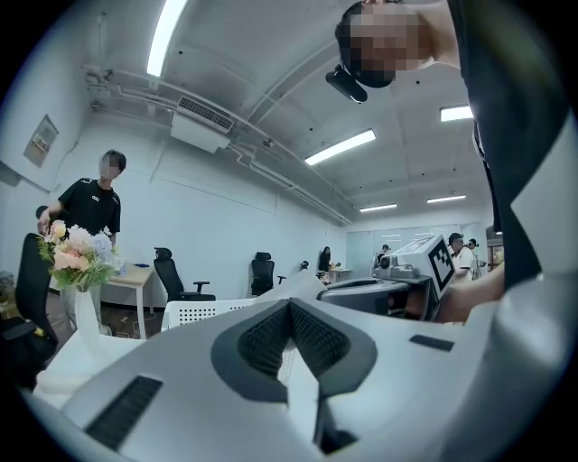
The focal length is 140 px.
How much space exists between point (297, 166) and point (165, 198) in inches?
122.40

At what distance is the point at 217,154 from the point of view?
2447mm

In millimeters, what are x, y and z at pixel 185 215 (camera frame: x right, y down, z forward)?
(-1781, -265, 2040)

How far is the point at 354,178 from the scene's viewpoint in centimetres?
410.8

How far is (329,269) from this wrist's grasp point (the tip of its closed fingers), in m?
5.172

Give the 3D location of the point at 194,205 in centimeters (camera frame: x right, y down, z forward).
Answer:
(-168.1, -45.3, 215.5)

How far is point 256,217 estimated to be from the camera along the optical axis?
3.061 meters

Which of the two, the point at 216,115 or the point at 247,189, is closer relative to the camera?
the point at 216,115

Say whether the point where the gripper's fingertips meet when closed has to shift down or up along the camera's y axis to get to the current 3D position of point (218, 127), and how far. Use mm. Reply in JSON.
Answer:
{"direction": "up", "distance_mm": 1641}

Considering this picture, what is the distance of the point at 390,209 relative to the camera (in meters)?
4.753

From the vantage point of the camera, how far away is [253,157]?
233.5cm

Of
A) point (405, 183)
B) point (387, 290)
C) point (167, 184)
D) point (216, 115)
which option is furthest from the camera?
point (405, 183)

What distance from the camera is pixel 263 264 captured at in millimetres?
2913

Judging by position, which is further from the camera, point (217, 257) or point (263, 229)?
point (263, 229)

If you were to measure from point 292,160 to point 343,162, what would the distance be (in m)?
1.481

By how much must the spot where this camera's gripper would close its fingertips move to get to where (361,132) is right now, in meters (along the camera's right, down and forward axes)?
(1.030, -1.445, 1.434)

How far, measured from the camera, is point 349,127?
227.9cm

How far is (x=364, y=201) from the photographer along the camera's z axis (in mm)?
5251

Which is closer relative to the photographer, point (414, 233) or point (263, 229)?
point (263, 229)

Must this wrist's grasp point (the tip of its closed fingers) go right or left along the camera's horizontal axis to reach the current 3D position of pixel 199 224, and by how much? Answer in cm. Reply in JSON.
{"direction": "left", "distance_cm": 161.3}

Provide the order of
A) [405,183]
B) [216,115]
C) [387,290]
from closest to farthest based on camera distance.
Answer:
[387,290] < [216,115] < [405,183]

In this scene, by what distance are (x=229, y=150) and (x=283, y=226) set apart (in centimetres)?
224.8

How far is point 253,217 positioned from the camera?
9.881ft

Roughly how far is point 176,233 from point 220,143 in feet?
5.582

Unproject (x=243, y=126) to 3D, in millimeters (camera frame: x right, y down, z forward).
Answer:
(-850, -1974, 2157)

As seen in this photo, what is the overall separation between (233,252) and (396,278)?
9.242 feet

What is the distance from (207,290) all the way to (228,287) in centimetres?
43.5
